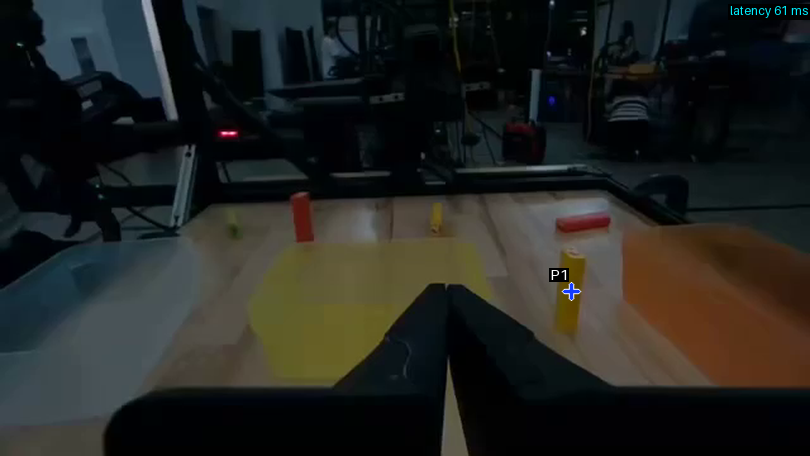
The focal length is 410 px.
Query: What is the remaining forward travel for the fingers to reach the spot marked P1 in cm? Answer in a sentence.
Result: It's 22.6 cm.
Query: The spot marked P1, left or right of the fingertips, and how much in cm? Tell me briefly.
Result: 13.4 cm to the right.
